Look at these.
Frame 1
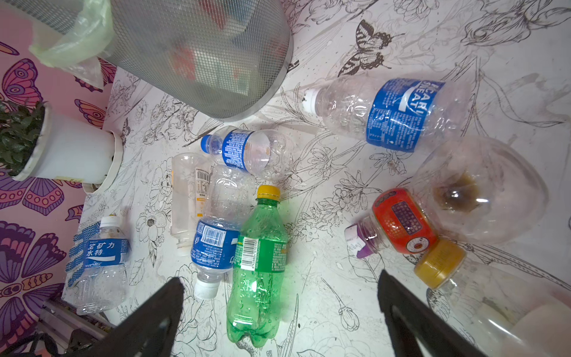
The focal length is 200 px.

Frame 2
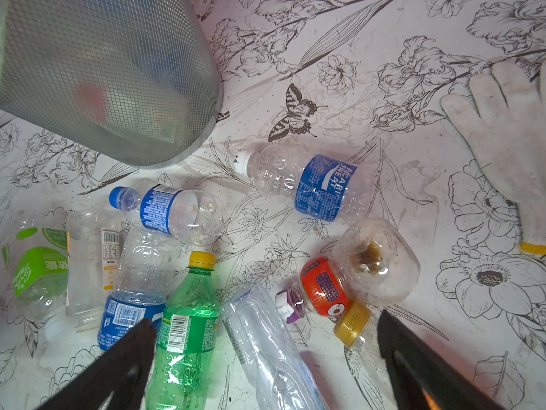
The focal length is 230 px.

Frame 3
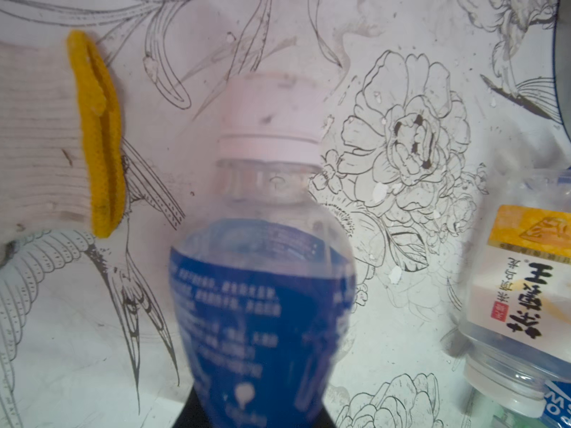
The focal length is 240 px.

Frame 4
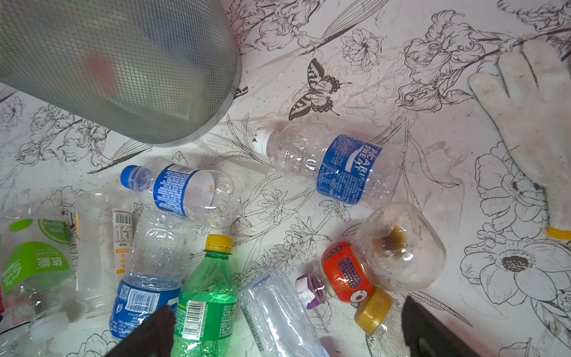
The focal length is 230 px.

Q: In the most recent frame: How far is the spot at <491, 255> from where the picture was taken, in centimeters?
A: 24.0 centimetres
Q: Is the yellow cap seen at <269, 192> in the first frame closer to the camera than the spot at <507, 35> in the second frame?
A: yep
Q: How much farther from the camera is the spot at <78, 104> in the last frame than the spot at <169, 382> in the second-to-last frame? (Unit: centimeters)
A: 10.3 centimetres
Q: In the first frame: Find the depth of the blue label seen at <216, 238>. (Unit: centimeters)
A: 25.0 centimetres
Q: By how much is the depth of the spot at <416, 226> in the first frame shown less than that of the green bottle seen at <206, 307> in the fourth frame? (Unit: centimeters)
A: 6.4 centimetres
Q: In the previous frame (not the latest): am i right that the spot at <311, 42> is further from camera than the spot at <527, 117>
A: nope
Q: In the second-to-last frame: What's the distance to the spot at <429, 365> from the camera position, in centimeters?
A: 20.9 centimetres
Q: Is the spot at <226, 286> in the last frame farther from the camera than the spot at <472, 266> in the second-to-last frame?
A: yep
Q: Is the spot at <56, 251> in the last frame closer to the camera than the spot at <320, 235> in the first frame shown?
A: nope
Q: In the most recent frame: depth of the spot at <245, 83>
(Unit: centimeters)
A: 35.1 centimetres
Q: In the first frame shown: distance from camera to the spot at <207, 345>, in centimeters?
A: 28.9 centimetres
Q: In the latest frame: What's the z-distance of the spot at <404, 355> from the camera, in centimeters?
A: 23.1 centimetres
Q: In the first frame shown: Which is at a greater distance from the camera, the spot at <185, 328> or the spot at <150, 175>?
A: the spot at <150, 175>
